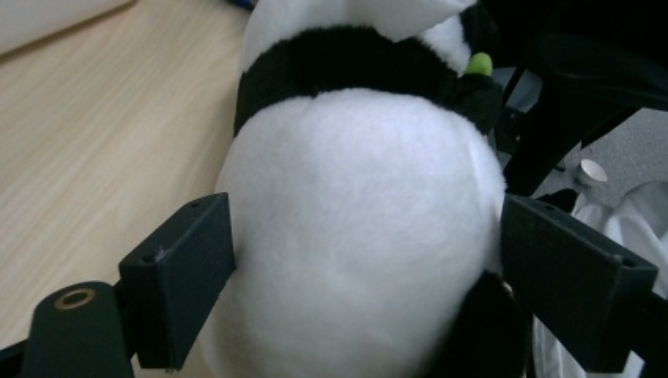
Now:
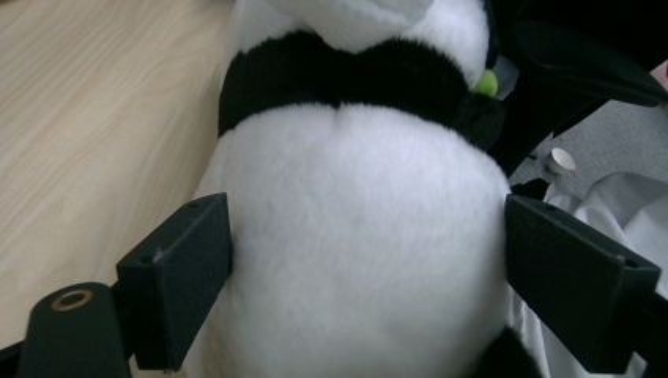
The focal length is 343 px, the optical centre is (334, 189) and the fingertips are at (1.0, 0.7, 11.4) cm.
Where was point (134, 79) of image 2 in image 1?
[177, 100]
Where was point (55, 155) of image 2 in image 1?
[110, 169]
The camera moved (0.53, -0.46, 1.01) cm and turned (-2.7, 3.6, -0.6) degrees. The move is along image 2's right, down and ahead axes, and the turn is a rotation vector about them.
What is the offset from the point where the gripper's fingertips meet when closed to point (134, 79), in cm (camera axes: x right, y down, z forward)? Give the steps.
In image 1: (177, 100)
Lens distortion: small
Corrected for the turn = (177, 100) rotated by (2.7, -3.6, 0.6) degrees = (149, 78)
Parallax in x = 149 - 134 = 15 px
Pixels from centre = 149 - 334 = -185 px
Depth = (focal length * move right - pixels from centre * move ahead) / parallax = (343 * 0.53 - (-185) * 1.01) / 15 = (181.79 - (-186.85)) / 15 = 368.64 / 15 = 24.6 cm
Right of the camera = (x - centre x) * depth / focal length = (134 - 334) * 24.6 / 343 = -14.3 cm
Down from the camera = (y - centre y) * depth / focal length = (79 - 189) * 24.6 / 343 = -7.9 cm
From the fingertips = (right, down, depth) - fingertips = (-14.3, -7.9, 24.6) - (1.0, 0.7, 11.4) = (-15.3, -8.6, 13.2) cm
If I closed now, would that point be between the fingertips? no
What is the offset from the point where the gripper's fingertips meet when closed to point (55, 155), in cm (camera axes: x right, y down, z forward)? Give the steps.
In image 1: (110, 169)
Lens distortion: small
Corrected for the turn = (110, 169) rotated by (2.7, -3.6, 0.6) degrees = (77, 149)
Parallax in x = 77 - 55 = 22 px
Pixels from centre = 77 - 334 = -257 px
Depth = (focal length * move right - pixels from centre * move ahead) / parallax = (343 * 0.53 - (-257) * 1.01) / 22 = (181.79 - (-259.57)) / 22 = 441.36 / 22 = 20.1 cm
Right of the camera ≈ -16.5 cm
Down from the camera ≈ -2.0 cm
From the fingertips = (right, down, depth) - fingertips = (-16.5, -2.0, 20.1) - (1.0, 0.7, 11.4) = (-17.5, -2.7, 8.7) cm
If I closed now, would that point be between the fingertips? no
